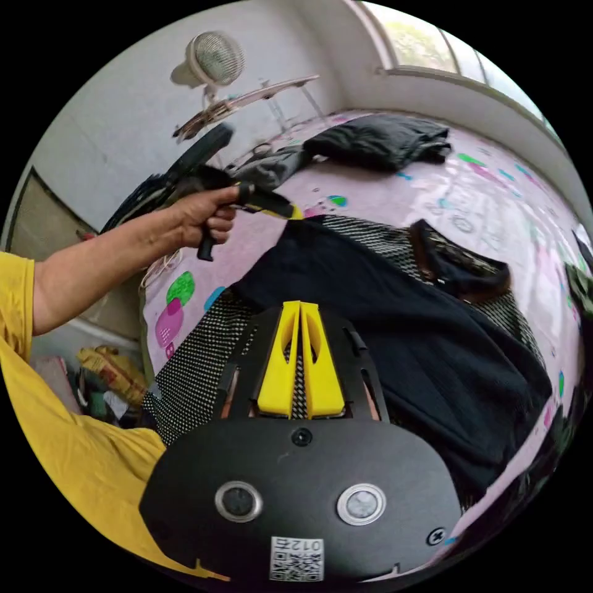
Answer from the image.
From where the camera stands, is the spot at pixel (336, 185) or the spot at pixel (228, 300) closer? Answer in a sentence.
Answer: The spot at pixel (228, 300) sits closer.
In this picture, how far from the camera is the spot at pixel (380, 166)? Roughly is fine. Tell me briefly.
Answer: Somewhere near 402mm.
Who's closer to the camera, the spot at pixel (432, 264) or the spot at pixel (174, 260)? Answer in a sentence.
Answer: The closer one is the spot at pixel (432, 264).
The spot at pixel (323, 220) or the spot at pixel (158, 196), farther from camera? Answer in a sentence.
Answer: The spot at pixel (158, 196) is further away.
Determine the distance from the spot at pixel (228, 300) to the spot at pixel (158, 196). Roughly is fine. Answer in a sentence.
Answer: I'd say 723mm.
How far is it from the spot at pixel (380, 166) over to the spot at pixel (336, 185)? Roughly is fine. Tell me briefly.
Answer: Looks like 156mm.
